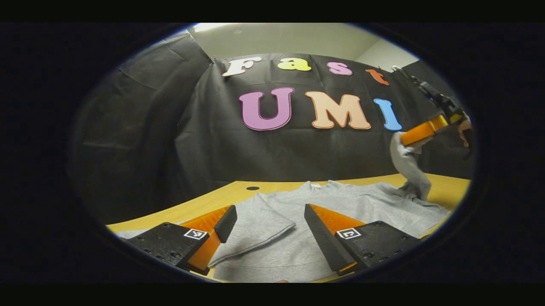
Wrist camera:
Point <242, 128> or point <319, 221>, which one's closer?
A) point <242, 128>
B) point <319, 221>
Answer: B
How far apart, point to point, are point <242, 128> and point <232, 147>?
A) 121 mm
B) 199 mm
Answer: A
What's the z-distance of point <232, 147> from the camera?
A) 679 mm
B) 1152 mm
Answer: A
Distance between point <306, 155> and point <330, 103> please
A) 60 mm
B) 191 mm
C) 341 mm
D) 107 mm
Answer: C
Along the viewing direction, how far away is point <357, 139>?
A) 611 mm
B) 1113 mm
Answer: A
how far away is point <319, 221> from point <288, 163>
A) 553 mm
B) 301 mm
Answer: A
